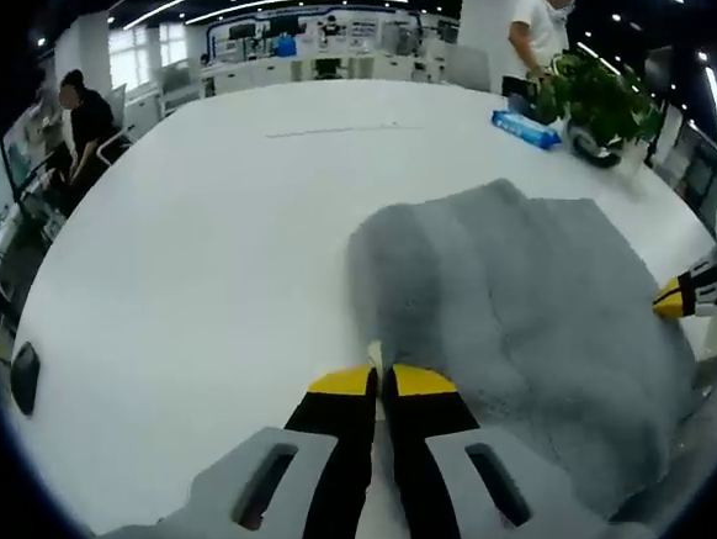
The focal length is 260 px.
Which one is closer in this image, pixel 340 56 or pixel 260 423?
pixel 260 423

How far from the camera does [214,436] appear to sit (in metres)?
0.116

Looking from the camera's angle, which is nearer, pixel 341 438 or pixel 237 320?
pixel 341 438

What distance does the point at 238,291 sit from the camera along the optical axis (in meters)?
0.185

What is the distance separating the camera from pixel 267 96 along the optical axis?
0.620m

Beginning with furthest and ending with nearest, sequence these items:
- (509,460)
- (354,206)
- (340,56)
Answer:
1. (340,56)
2. (354,206)
3. (509,460)

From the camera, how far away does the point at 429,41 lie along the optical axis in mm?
2255

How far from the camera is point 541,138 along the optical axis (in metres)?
0.418

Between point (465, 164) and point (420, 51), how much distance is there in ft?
10.996

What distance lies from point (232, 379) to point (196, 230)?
0.540ft

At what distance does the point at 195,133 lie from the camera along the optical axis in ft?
1.447

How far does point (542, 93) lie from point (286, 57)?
2.821 meters

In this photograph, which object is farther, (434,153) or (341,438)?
(434,153)

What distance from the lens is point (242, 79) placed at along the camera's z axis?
5.880 feet

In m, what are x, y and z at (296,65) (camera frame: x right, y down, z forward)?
(-0.696, -2.096, 2.067)

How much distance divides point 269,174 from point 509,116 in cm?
56.4

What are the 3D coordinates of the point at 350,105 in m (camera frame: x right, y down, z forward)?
(-0.024, -0.373, 0.515)

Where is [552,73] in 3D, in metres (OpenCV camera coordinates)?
(0.494, -0.505, 0.386)

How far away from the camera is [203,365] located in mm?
145

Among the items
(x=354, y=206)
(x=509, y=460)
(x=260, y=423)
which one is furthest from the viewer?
(x=354, y=206)

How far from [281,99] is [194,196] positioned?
48.4cm

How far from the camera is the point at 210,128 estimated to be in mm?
450

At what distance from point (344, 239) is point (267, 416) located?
5.90 inches
